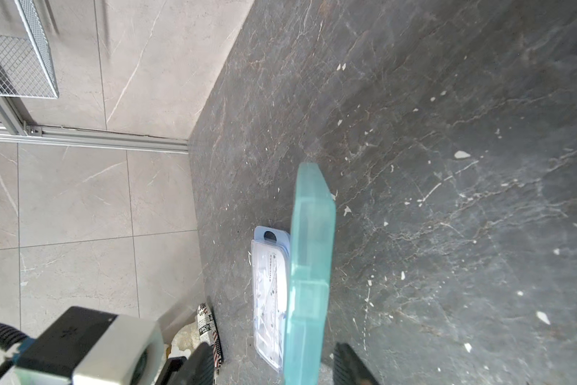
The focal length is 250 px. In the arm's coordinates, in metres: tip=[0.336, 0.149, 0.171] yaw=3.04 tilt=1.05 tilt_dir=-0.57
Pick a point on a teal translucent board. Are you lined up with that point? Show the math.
Teal translucent board: pixel (310, 341)
Going straight down, the gripper lands at: (323, 335)
Offset right in the picture ~ -0.006 m
Offset up in the picture ~ -0.005 m
Picture right, in the arm's axes = (cos(yaw), sin(yaw)) = (cos(3.04), sin(3.04)) = (-0.995, 0.101)
Picture up, in the arm's axes = (-sin(yaw), cos(yaw)) = (-0.101, -0.995)
Move = offset right * picture right + offset up * picture up = -0.006 * (-0.995, 0.101) + (-0.005) * (-0.101, -0.995) = (0.006, 0.004) m
Goal = tip + move = (0.336, 0.149) + (0.006, 0.004) = (0.342, 0.153) m
Distance to move = sqrt(0.006**2 + 0.004**2) = 0.007 m
Lined up (within 0.02 m)? 0.007 < 0.02, so yes
